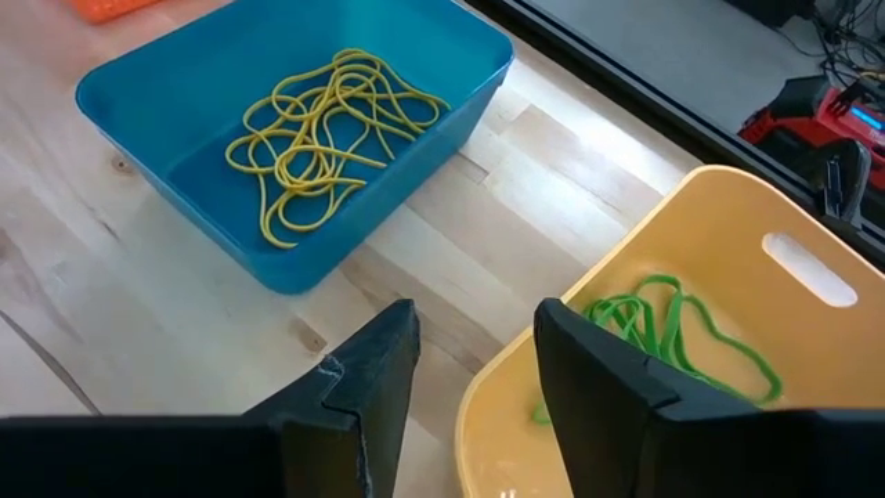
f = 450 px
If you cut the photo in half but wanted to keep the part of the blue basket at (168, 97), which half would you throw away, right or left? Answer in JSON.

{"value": "right"}

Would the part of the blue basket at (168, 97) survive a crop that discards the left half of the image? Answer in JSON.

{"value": "no"}

